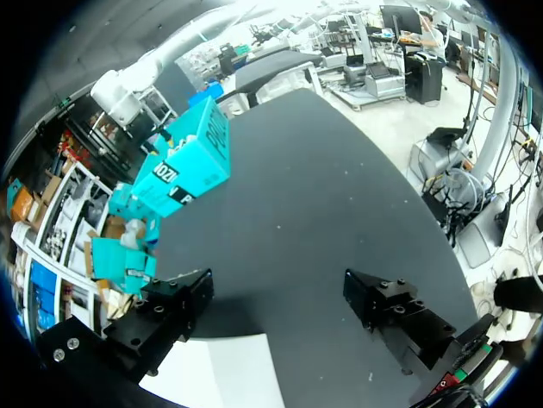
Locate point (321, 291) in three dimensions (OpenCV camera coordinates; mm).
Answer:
(78, 136, 252)

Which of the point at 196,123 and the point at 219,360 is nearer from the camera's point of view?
the point at 219,360

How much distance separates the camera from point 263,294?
288 mm

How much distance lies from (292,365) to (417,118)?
2071mm

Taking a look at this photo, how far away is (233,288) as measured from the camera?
31.7 centimetres

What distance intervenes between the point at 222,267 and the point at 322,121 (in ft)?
1.545

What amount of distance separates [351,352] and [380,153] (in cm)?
39.1

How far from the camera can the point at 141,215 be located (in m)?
1.747

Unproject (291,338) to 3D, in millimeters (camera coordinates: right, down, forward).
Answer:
(30, 209, 226)

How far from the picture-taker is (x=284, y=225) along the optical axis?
347mm

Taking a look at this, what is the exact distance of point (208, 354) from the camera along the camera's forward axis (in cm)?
25.2

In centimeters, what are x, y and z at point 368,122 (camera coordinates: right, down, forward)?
(90.2, -77.2, 141.9)

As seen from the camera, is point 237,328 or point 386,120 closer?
point 237,328

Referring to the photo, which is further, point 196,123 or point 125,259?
point 125,259

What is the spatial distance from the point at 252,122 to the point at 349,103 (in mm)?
1502

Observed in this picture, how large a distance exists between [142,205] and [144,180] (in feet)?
5.671

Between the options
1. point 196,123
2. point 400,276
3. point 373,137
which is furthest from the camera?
point 373,137

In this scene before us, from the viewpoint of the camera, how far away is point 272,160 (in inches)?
18.39

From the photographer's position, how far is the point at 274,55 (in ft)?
5.285

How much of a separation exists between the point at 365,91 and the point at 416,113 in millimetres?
658

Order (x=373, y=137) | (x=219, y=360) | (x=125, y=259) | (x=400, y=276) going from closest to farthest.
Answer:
(x=400, y=276)
(x=219, y=360)
(x=125, y=259)
(x=373, y=137)

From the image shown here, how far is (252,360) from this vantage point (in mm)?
224

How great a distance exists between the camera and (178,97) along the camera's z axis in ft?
4.602
